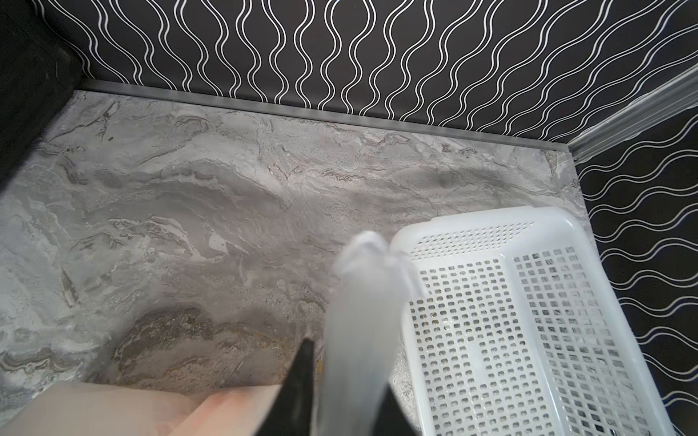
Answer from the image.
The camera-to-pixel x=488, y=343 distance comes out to 14.4 inches.
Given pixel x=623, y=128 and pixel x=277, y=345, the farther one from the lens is pixel x=623, y=128.
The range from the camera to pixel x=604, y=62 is 15.2 inches.
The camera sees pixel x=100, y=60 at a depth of 15.5 inches.
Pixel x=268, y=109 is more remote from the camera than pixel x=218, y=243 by 3.4 inches.
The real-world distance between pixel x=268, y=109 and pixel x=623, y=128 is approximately 24.9 inches.
